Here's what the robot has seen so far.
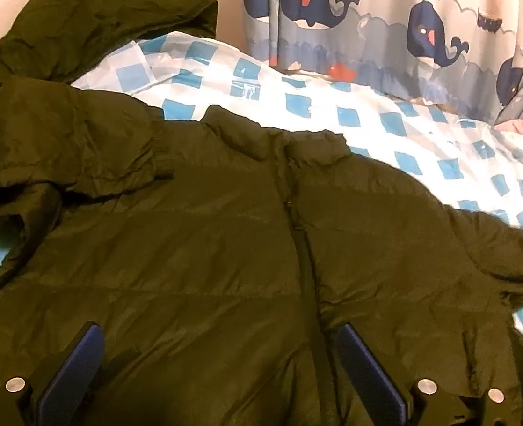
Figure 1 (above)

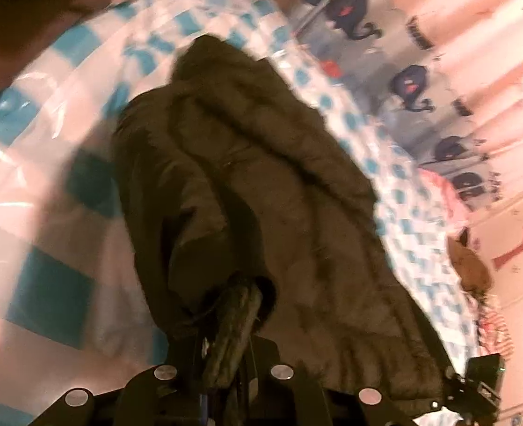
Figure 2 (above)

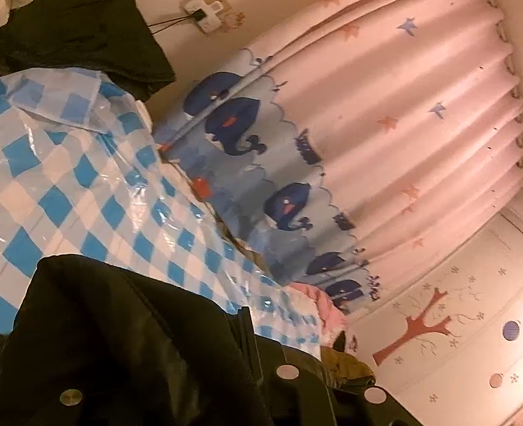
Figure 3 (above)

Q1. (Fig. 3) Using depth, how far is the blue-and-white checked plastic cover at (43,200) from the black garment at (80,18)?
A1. 37.1 cm.

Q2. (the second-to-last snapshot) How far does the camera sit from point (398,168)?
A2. 99.1 cm.

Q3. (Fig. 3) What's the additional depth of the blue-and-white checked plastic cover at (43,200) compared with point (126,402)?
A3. 29.0 cm.

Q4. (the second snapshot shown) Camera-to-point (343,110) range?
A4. 86.1 cm.

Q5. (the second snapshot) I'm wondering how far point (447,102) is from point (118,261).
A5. 144.1 cm.

